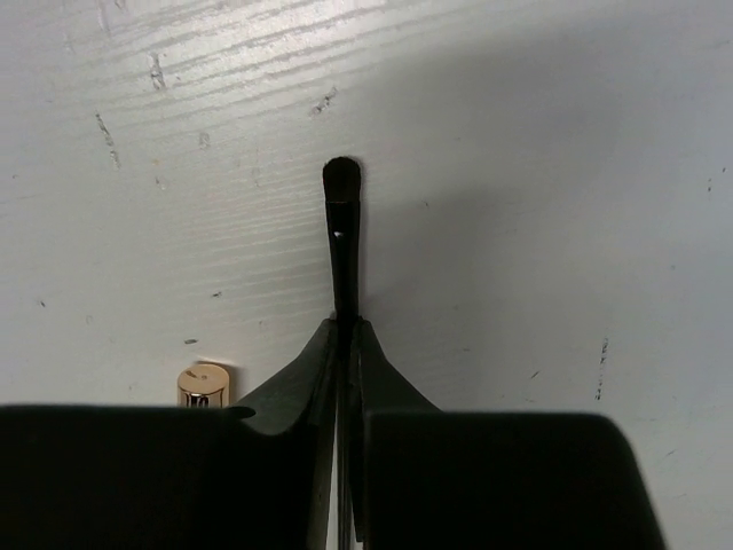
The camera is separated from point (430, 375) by 158 millimeters.
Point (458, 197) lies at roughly 131 millimeters from the camera.
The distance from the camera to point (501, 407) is 163 millimeters.
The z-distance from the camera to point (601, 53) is 114 millimeters.
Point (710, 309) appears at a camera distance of 144 millimeters.
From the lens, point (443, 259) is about 140 millimeters away.
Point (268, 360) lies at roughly 158 millimeters from the camera.
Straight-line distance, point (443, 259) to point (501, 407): 63 millimeters.
